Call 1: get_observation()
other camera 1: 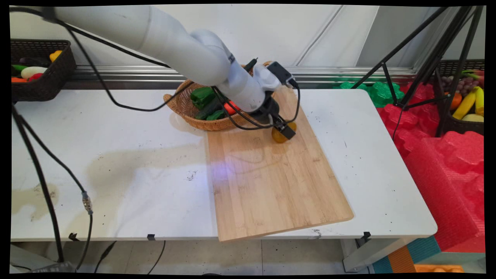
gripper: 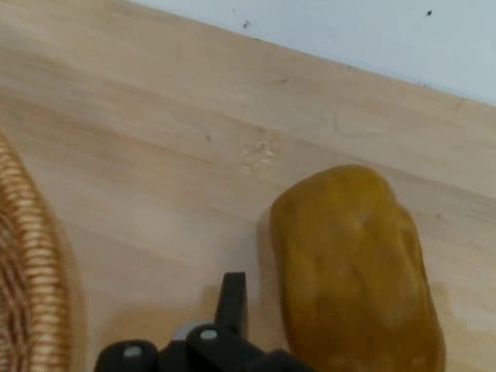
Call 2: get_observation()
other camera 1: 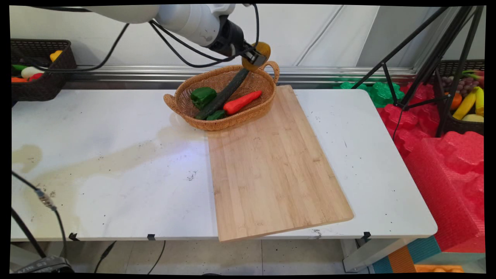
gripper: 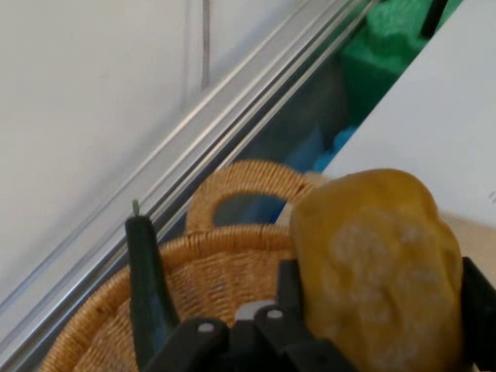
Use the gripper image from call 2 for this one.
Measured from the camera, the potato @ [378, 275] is 155 mm away.
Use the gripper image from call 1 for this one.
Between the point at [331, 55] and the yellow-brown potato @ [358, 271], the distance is 146 mm.
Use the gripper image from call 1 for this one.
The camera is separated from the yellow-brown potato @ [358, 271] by 203 mm.
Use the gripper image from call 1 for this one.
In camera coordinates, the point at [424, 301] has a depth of 201 mm.
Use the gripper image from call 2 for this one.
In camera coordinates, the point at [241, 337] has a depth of 136 mm.
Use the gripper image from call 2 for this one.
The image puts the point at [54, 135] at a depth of 532 mm.
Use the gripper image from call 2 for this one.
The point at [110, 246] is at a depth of 553 mm.
